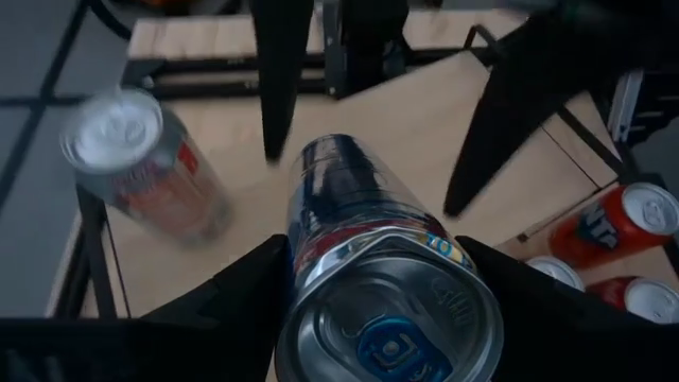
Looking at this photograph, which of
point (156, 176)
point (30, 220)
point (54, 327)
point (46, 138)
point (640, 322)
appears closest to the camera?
point (54, 327)

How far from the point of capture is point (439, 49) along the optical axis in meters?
0.570

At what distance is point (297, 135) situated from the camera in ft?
1.095

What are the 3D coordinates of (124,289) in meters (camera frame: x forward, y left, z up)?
(0.268, 0.171, -0.075)

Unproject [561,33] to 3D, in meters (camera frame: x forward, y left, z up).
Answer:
(0.106, -0.068, 0.050)

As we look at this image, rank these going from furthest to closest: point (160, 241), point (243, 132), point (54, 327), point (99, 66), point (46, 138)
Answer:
point (99, 66) > point (46, 138) > point (243, 132) > point (160, 241) > point (54, 327)

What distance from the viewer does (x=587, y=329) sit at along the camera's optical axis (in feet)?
0.180

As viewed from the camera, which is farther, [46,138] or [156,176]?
[46,138]

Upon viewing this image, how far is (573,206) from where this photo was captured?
0.997 ft

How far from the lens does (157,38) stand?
0.598m

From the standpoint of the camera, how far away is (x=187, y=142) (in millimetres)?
210

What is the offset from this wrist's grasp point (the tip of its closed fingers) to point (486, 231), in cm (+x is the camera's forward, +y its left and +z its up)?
(18.0, -11.2, -1.3)

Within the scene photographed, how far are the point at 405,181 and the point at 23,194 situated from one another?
180.1cm

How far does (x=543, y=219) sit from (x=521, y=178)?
0.134 ft

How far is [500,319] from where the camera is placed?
7.7 cm

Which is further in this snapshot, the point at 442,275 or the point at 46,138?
the point at 46,138

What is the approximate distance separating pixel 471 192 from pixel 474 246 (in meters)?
0.040

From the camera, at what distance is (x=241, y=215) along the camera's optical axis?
0.296 metres

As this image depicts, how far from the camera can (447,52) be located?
1.853 ft

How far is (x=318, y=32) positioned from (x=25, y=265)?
57.64 inches

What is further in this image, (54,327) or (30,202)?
(30,202)

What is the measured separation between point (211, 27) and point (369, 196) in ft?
2.096

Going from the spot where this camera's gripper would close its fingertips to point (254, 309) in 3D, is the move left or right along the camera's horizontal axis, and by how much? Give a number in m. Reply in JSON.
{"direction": "left", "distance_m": 0.029}

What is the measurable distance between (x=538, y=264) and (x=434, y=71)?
0.721 feet

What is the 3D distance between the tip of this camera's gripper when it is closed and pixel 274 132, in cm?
5.7

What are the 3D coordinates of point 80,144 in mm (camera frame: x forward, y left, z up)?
(181, 139, 26)

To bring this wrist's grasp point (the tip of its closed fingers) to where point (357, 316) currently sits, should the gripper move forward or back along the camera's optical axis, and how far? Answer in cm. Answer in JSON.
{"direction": "back", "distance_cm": 3.6}
